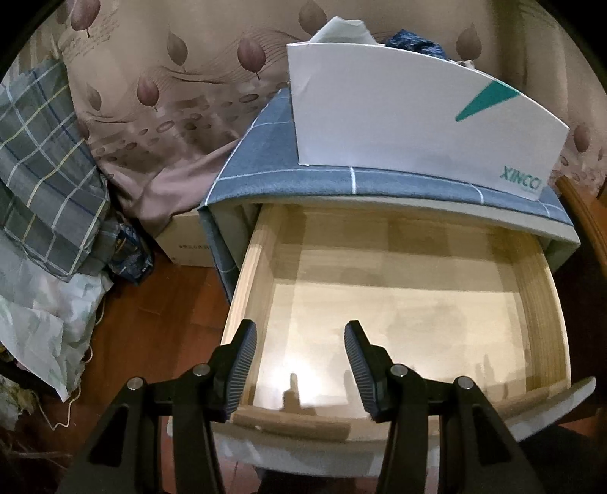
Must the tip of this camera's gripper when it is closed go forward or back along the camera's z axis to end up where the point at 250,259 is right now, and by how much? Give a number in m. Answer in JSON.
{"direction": "forward", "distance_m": 0.105}

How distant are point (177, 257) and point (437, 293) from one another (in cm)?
72.8

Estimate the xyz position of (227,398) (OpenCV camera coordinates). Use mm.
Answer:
(-25, 47, 69)

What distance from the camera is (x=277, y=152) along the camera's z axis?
0.744 ft

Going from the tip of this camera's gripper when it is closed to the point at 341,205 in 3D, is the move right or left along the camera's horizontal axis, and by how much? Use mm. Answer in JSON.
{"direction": "right", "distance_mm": 35}

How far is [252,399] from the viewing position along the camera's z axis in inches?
8.73

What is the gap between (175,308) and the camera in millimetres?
653

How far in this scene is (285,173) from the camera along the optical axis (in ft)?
0.64

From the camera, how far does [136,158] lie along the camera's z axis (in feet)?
1.68

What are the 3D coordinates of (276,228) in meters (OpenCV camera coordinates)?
(-0.030, -0.043, 0.297)

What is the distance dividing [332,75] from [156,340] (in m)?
0.76

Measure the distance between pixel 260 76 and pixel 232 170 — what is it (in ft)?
1.17

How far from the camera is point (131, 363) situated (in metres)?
0.55

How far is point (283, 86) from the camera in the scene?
1.365 ft

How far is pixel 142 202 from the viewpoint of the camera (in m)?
0.54

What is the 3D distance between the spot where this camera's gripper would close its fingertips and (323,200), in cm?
10.4

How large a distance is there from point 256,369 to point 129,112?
2.134 feet

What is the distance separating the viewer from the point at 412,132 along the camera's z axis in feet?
0.52

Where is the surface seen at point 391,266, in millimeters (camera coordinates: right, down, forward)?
(125, 6, 302)

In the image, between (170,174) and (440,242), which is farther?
(170,174)

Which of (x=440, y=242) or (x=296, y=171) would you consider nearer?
(x=296, y=171)

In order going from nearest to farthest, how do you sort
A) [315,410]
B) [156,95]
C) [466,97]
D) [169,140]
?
[466,97], [315,410], [156,95], [169,140]

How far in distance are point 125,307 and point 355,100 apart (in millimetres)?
903

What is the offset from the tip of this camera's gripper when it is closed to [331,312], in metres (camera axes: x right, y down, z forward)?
(0.037, 0.026, 0.144)

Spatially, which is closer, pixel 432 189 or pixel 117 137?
pixel 432 189

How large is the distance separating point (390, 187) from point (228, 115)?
47.3 centimetres

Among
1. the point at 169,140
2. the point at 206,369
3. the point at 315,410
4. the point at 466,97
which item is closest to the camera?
the point at 206,369
